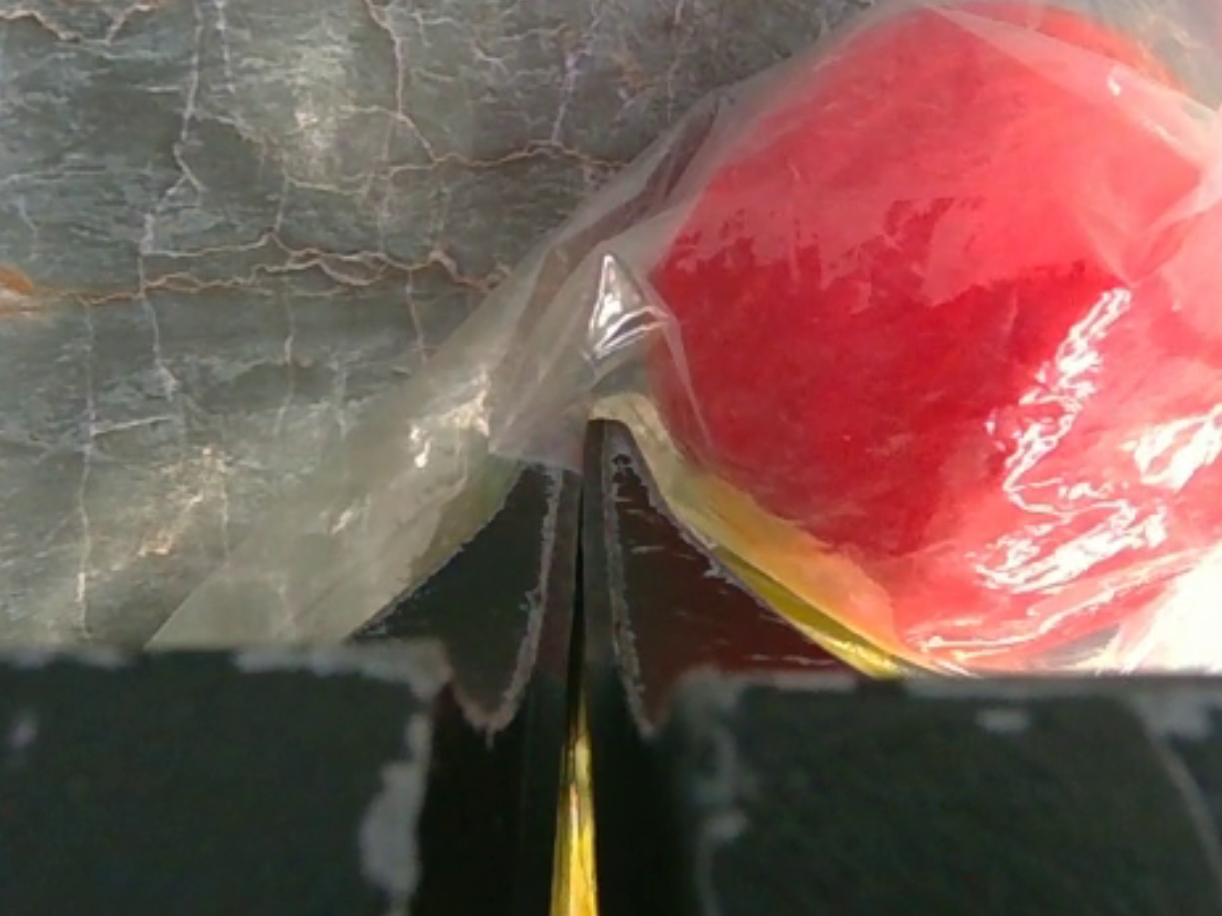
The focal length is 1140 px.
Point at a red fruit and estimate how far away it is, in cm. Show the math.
Location: (996, 368)
Edge pixels: (768, 510), (1208, 135)
Size in pixels = √((1208 − 768)² + (510 − 135)²) = 578 px
Physical size ≈ 6.2 cm
Depth = focal length × physical size / size in pixels = 1140 × 6.2 / 578 = 12.2 cm
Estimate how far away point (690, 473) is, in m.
0.130
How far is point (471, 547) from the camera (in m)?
0.102
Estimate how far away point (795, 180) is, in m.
0.123
